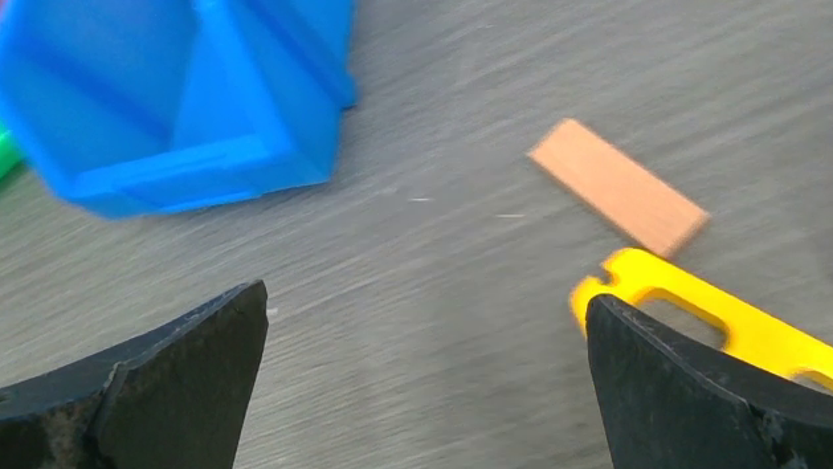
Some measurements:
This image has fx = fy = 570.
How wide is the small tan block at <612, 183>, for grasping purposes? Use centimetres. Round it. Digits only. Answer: 3
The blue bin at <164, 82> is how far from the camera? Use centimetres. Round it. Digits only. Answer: 37
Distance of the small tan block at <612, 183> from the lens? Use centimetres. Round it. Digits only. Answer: 24
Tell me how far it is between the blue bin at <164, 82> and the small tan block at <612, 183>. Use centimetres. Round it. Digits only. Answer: 29
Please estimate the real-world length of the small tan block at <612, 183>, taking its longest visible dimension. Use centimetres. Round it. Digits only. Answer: 8
